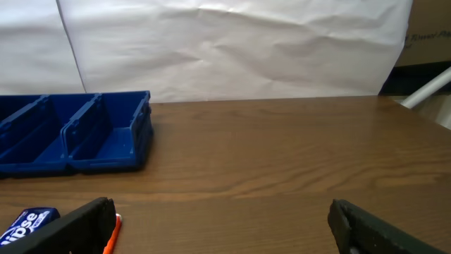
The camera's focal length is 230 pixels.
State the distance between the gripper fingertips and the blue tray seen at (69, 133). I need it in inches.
Roughly 12.9 in
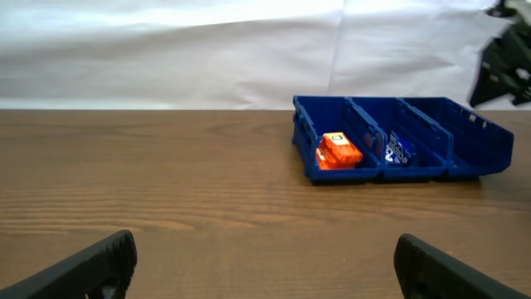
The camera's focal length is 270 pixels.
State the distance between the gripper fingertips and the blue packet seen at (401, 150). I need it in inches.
Roughly 15.6 in
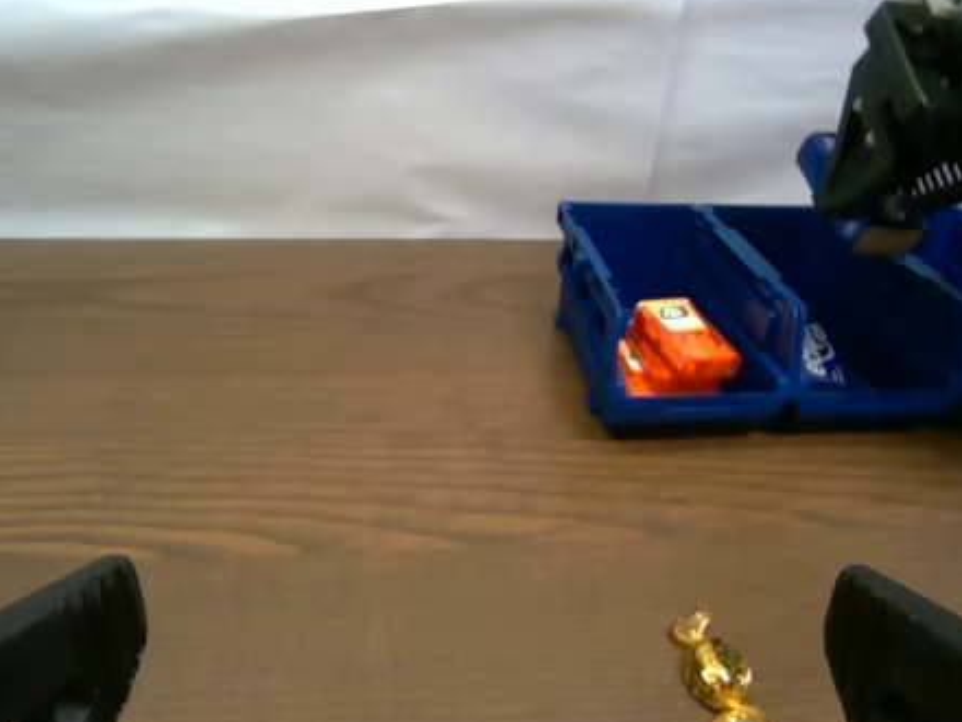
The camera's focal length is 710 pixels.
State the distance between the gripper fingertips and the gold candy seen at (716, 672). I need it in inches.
Roughly 8.1 in
